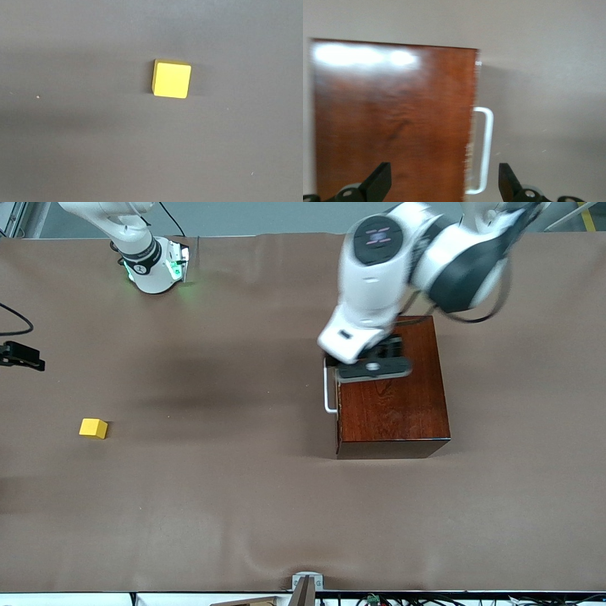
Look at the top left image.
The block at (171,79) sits 48.5 cm from the camera.
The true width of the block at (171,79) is 5.5 cm.
